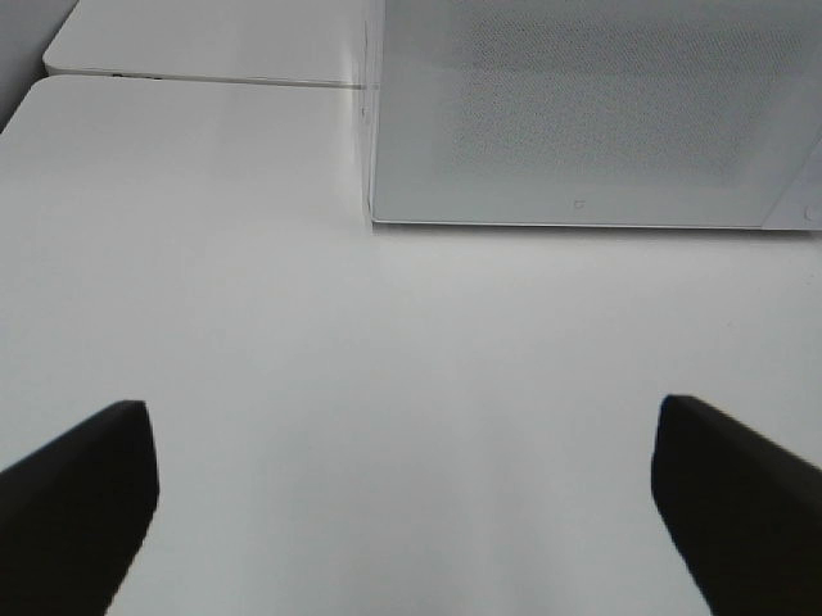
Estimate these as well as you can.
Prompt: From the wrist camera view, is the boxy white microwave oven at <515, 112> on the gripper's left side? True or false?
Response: false

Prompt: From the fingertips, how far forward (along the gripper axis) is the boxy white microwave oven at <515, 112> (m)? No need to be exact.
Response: About 0.35 m.

